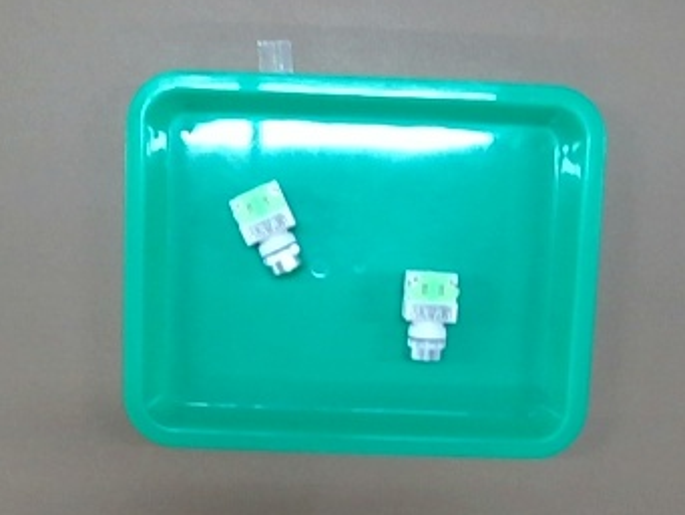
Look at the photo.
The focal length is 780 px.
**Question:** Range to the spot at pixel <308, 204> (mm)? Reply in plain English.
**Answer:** From the lens, the spot at pixel <308, 204> is about 570 mm away.

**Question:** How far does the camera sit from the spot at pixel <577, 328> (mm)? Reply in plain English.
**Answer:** The camera sees the spot at pixel <577, 328> at a depth of 553 mm.

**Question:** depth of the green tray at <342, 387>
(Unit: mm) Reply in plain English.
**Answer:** The estimated depth of the green tray at <342, 387> from the camera is 576 mm.

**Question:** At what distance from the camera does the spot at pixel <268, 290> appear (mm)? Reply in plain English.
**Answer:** The spot at pixel <268, 290> has a depth from the camera of 571 mm.

